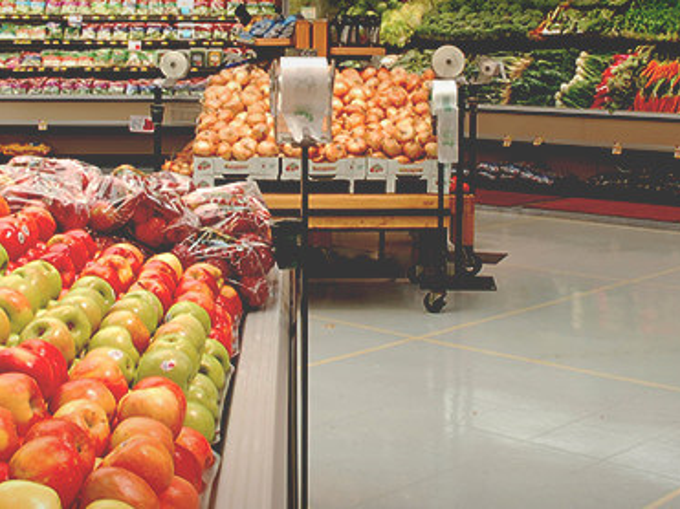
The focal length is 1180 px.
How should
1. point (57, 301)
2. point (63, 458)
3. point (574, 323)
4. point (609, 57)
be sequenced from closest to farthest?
point (63, 458) < point (57, 301) < point (574, 323) < point (609, 57)

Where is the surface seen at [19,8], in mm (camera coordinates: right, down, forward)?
(-3327, -2558, 12316)

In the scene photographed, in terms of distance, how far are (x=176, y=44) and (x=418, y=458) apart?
9325 mm

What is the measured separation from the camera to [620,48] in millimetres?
10657

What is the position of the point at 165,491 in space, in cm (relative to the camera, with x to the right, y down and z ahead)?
(-27, 36, 181)

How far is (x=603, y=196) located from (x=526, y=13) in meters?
2.08

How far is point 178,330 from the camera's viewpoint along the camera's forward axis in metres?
2.65

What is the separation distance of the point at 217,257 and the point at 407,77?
12.5ft

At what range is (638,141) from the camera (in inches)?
387

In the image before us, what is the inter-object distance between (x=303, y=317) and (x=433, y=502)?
1.38 meters

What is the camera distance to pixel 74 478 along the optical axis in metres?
1.76

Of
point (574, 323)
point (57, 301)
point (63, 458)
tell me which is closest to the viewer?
point (63, 458)

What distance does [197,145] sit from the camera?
6444 mm

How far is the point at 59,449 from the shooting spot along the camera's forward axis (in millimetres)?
1765

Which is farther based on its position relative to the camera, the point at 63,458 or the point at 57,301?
the point at 57,301

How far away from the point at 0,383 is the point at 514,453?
2241 mm

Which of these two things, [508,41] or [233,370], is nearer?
[233,370]

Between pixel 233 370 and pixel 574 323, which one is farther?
pixel 574 323

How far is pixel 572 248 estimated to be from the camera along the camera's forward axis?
8.15m

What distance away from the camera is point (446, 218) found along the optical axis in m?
6.77

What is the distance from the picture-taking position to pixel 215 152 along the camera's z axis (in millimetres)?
6443

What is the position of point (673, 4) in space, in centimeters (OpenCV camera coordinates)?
(296, -222, 1045)

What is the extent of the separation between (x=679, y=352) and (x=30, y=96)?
26.7 feet
